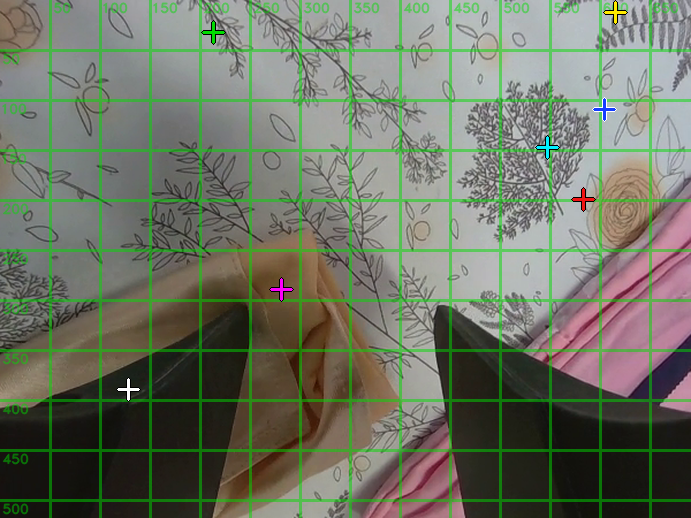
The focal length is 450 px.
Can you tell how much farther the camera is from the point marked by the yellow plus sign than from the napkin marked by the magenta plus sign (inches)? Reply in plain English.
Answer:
My estimate is 1.4 inches.
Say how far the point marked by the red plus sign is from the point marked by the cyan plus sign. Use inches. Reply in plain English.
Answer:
The distance is about 1.2 inches.
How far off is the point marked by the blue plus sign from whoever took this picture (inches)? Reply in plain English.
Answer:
7.3 inches from the camera.
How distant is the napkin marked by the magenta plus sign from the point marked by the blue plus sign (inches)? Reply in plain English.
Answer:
They're about 6.0 inches apart.
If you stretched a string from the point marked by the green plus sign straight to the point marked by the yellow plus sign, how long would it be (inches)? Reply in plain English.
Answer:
About 6.1 inches apart.
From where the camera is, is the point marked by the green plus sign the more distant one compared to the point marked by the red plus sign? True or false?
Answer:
False
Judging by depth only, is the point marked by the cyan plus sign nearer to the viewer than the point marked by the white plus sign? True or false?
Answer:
False
